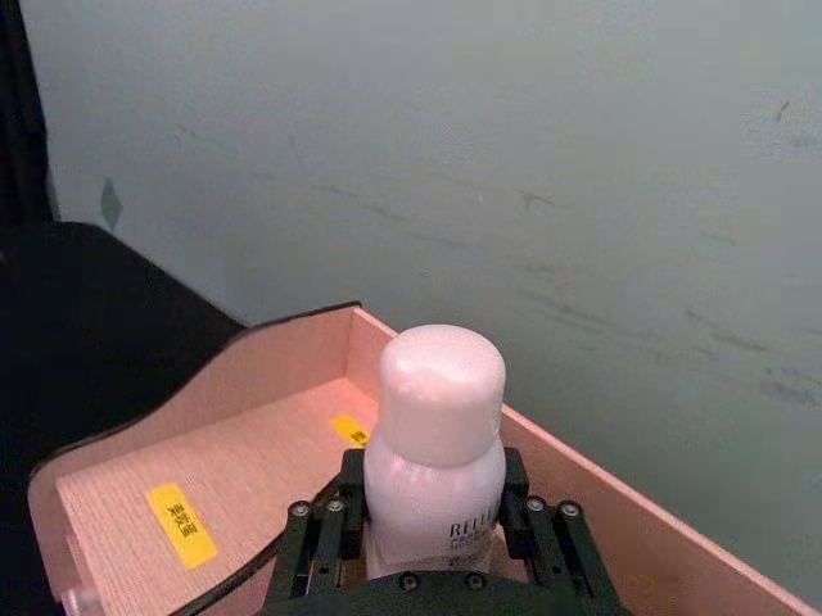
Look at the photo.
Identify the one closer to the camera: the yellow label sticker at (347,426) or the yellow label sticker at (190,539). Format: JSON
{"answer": "yellow label sticker at (190,539)"}
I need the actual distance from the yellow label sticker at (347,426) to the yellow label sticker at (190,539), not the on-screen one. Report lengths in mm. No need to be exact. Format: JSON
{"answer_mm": 107}
